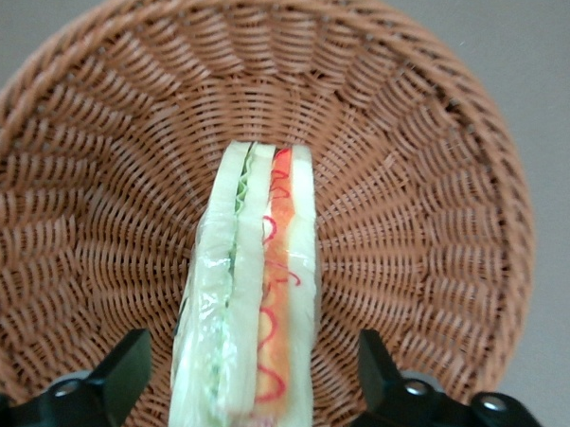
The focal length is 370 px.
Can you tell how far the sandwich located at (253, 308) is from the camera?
0.142m.
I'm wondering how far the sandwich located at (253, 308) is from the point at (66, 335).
0.136m.
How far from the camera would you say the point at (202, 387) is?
0.126m.
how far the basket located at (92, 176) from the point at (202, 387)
0.152m.
